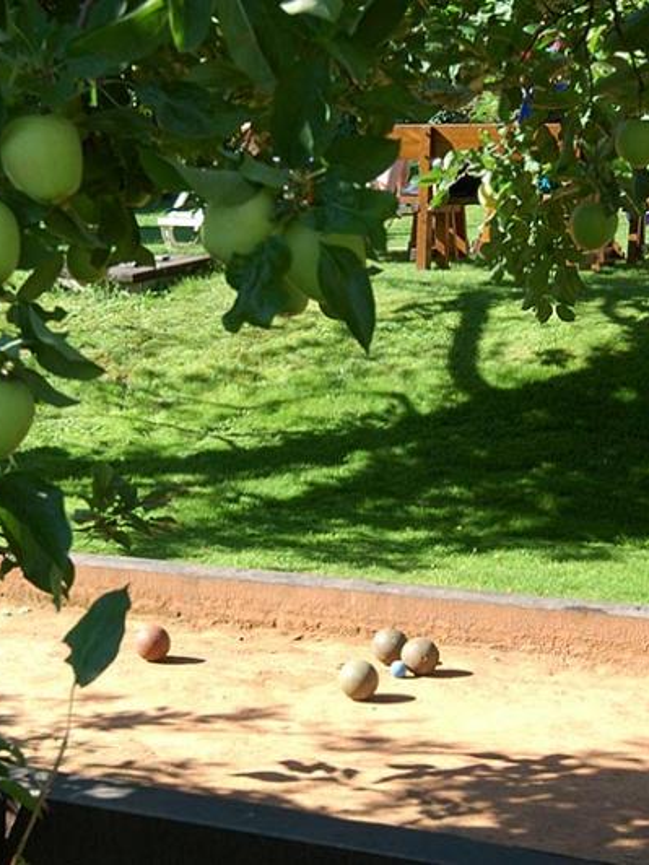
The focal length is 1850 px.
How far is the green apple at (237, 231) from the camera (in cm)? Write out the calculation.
Opposite edges: (199, 228), (275, 228)
True size ~ 5.8 cm
Apparent size = 275 - 199 = 76 px
Depth = focal length * true size / apparent size = 1850 * 5.8 / 76 = 141.2 cm
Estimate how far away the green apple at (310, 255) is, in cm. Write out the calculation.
Opposite edges: (285, 243), (364, 243)
True size ~ 6.0 cm
Apparent size = 364 - 285 = 79 px
Depth = focal length * true size / apparent size = 1850 * 6.0 / 79 = 140.5 cm
